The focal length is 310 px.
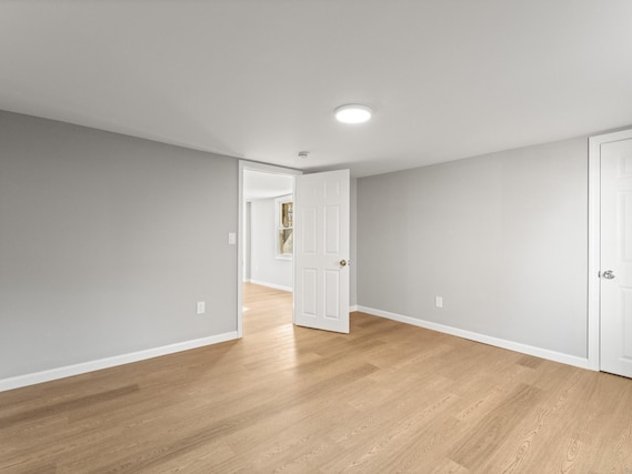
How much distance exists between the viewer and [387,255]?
15.4ft

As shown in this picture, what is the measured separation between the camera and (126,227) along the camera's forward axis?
10.2 ft

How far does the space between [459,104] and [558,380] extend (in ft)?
8.16

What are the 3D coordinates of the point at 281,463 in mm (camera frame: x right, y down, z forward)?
(-184, 1234, 1706)

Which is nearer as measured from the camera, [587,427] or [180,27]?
[180,27]

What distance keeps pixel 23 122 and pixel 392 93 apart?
9.64 feet

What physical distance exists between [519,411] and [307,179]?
339 centimetres

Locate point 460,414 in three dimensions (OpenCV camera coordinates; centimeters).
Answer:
(101, 124, 213)

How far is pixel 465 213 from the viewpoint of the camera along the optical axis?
379 centimetres

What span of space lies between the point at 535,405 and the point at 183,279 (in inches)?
134

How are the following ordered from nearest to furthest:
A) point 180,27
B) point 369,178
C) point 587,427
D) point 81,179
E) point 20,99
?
1. point 180,27
2. point 587,427
3. point 20,99
4. point 81,179
5. point 369,178

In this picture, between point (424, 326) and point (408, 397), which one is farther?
point (424, 326)

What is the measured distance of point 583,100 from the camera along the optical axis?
7.05 ft

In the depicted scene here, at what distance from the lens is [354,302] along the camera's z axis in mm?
5138

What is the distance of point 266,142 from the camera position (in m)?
3.25

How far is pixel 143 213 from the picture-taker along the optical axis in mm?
3214

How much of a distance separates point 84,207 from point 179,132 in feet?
3.52

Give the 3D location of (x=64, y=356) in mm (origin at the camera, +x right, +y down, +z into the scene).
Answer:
(-2177, 1044, 2800)

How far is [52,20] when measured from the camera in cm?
146

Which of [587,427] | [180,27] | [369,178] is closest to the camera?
[180,27]

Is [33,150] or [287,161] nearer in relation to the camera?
[33,150]

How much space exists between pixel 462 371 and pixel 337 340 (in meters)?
1.42

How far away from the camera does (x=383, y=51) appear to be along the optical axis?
5.35 ft
